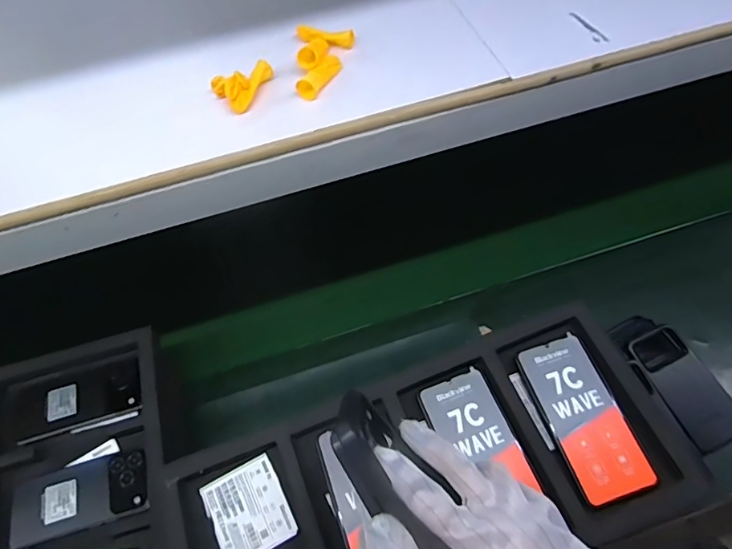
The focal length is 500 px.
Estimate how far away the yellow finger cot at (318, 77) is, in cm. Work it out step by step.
Opposite edges: (299, 96), (339, 59)
Actual size parallel to the image plane ≈ 5.2 cm
Size in the image = √((339 - 299)² + (96 - 59)²) = 54 px
Depth = focal length · actual size / size in the image = 500 · 5.2 / 54 = 48.1 cm
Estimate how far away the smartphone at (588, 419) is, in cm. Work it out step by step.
Opposite edges: (547, 343), (627, 496)
Actual size parallel to the image plane ≈ 17.5 cm
Size in the image = √((627 - 547)² + (496 - 343)²) = 173 px
Depth = focal length · actual size / size in the image = 500 · 17.5 / 173 = 50.6 cm
